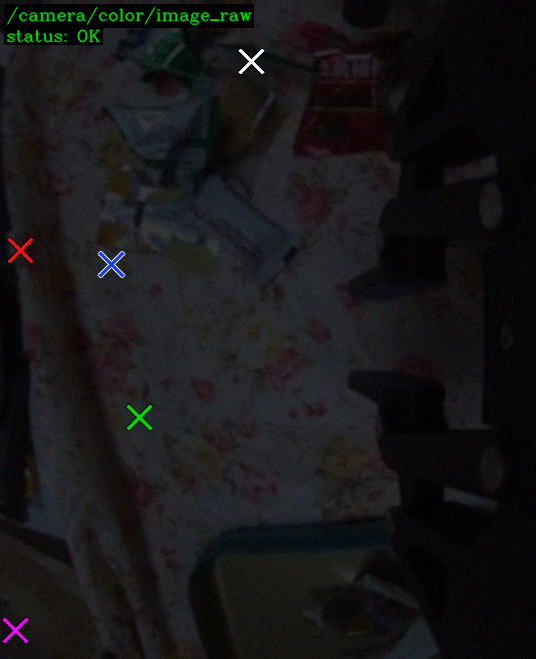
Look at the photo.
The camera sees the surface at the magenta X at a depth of 23.5 centimetres.
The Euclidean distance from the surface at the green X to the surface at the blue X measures 10.0 centimetres.
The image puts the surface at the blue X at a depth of 27.4 centimetres.
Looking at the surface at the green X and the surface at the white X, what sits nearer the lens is the surface at the white X.
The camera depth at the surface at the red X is 24.2 centimetres.
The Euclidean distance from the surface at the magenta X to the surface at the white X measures 40.9 centimetres.
